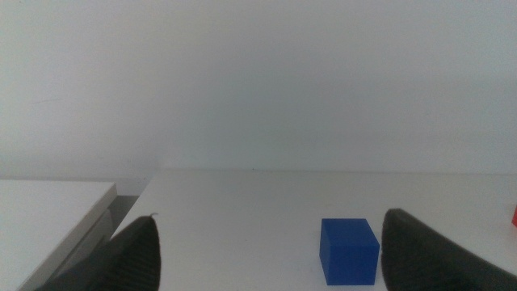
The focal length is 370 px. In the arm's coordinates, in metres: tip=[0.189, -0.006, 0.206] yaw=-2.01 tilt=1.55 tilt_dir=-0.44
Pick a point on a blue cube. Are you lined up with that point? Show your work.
Blue cube: at (349, 250)
Going straight down, the gripper lands: below the image
Offset right in the image: about 0.093 m
Offset up in the image: about 0.201 m
Image right, in the arm's axes = (cos(yaw), sin(yaw)) = (cos(-2.01), sin(-2.01)) = (-0.425, -0.905)
Image up, in the arm's axes = (-sin(yaw), cos(yaw)) = (0.905, -0.425)
Move = offset right * image right + offset up * image up = 0.093 * (-0.425, -0.905) + 0.201 * (0.905, -0.425) = (0.142, -0.170) m
New position = tip + move = (0.189, -0.006) + (0.142, -0.170) = (0.331, -0.176) m
Length of the move = sqrt(0.142^2 + (-0.170)^2) = 0.222 m
Lined up (within 0.02 m)? 0.222 >= 0.02, so no
